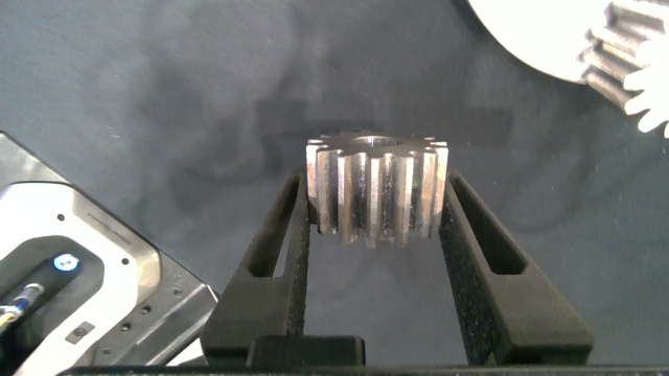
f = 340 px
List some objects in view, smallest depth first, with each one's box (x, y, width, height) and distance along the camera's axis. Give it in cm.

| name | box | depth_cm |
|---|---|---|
| white round plate | [469, 0, 141, 84] | 11.5 |
| white metal machine part | [0, 133, 216, 243] | 30.8 |

